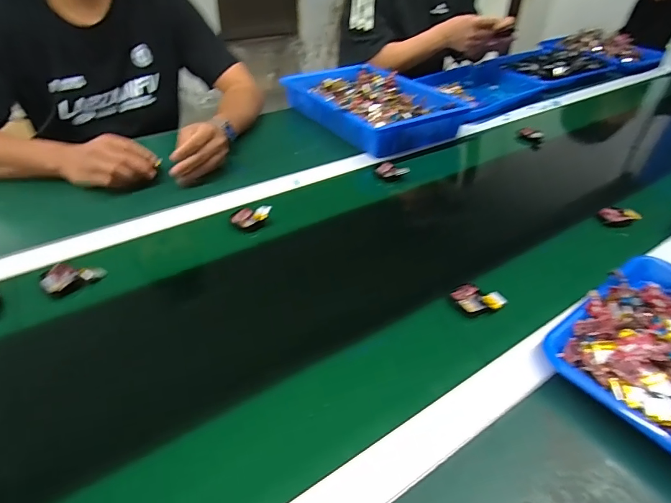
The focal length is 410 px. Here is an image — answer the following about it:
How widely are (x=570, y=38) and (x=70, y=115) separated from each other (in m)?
1.454

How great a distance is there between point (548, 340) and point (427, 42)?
877 millimetres

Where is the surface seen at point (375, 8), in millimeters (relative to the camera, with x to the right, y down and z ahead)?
(102, -616, 1041)

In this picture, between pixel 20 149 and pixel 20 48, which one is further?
pixel 20 48

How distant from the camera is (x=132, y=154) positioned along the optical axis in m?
0.620

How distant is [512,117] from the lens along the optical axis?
90.6cm

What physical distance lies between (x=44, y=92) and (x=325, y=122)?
0.533 metres

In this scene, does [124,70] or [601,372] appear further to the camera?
[124,70]

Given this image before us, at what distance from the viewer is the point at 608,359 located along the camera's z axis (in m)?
0.377

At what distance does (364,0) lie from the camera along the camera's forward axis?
1041 millimetres

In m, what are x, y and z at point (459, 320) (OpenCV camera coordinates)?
(0.135, 0.075, 0.447)

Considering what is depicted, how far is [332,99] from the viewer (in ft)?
2.893

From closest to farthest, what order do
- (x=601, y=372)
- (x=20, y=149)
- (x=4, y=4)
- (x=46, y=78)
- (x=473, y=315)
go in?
(x=601, y=372), (x=473, y=315), (x=20, y=149), (x=4, y=4), (x=46, y=78)

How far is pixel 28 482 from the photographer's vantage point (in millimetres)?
620

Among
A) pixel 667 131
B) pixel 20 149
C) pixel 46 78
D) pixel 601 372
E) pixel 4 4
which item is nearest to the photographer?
pixel 601 372

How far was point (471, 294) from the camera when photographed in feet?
1.555

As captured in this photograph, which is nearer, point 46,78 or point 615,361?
point 615,361

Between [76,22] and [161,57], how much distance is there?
153 millimetres

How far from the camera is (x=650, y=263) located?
1.616 ft

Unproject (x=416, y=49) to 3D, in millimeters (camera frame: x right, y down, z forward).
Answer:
(205, -512, 1041)

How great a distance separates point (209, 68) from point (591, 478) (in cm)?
96.3

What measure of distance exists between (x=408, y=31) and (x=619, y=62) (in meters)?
0.656

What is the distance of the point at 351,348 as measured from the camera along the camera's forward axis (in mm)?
422
